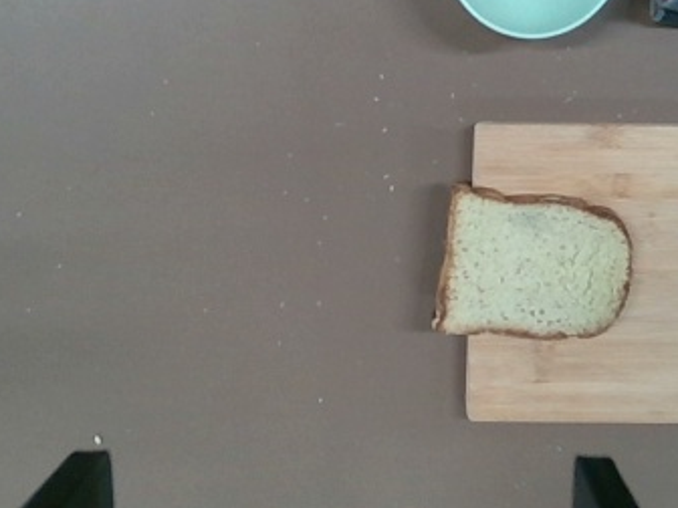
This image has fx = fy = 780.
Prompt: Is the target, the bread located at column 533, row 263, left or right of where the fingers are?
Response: right

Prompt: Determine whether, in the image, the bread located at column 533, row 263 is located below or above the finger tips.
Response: above

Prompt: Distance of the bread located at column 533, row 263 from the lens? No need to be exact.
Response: 23 inches

